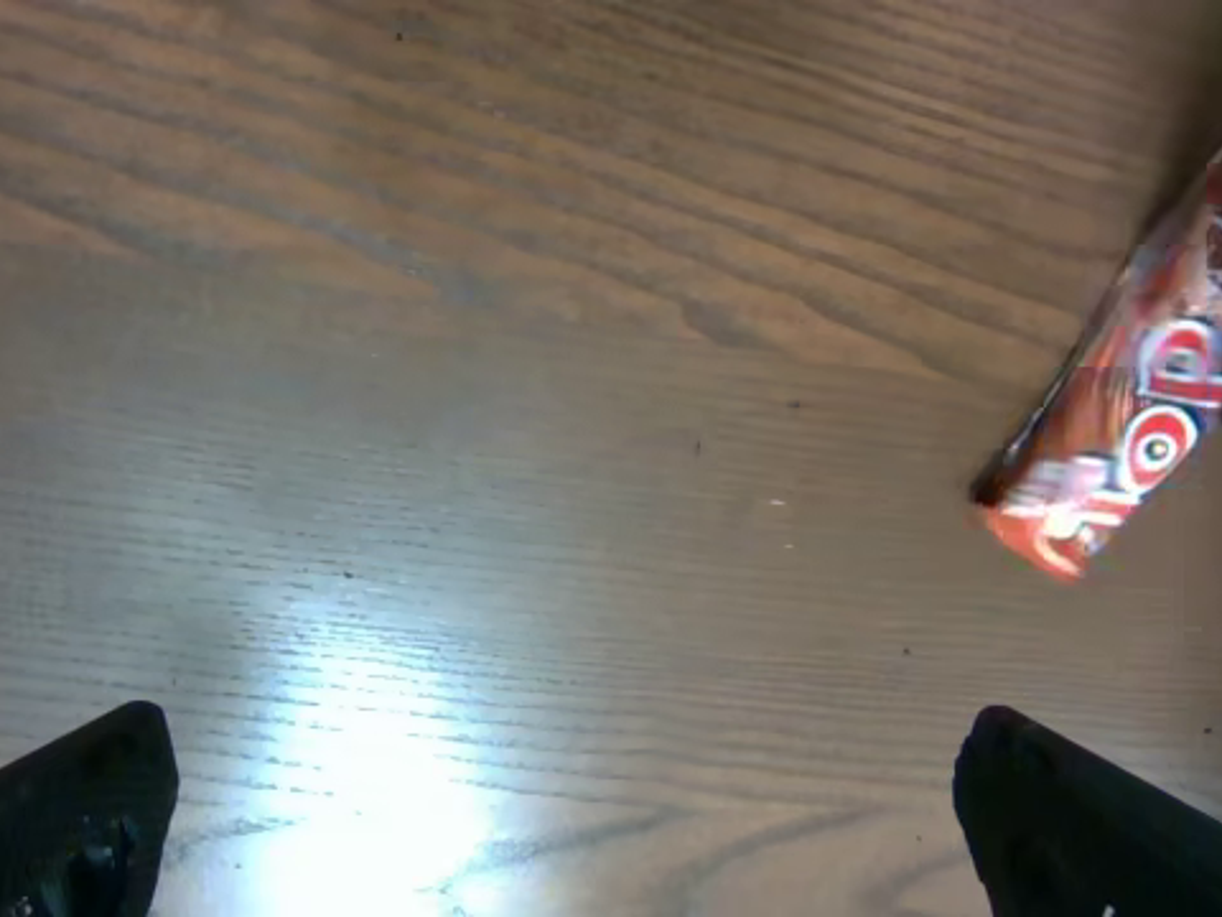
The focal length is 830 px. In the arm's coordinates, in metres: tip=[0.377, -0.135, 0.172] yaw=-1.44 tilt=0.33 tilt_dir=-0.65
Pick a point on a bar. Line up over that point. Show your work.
Bar: at (1129, 434)
Where the gripper would land: (428, 443)
Offset right in the picture ≈ 0.258 m
Offset up in the picture ≈ -0.003 m
Picture right, in the arm's axes = (cos(yaw), sin(yaw)) = (cos(-1.44), sin(-1.44)) = (0.130, -0.991)
Picture up, in the arm's axes = (-sin(yaw), cos(yaw)) = (0.991, 0.130)
Move = offset right × picture right + offset up × picture up = 0.258 × (0.130, -0.991) + (-0.003) × (0.991, 0.130) = (0.031, -0.256) m
Target = tip + move = (0.377, -0.135) + (0.031, -0.256) = (0.408, -0.391) m
Length of the move = √(0.031² + (-0.256)²) = 0.258 m
Lined up before moving (within 0.02 m)? 0.258 ≥ 0.02, so no
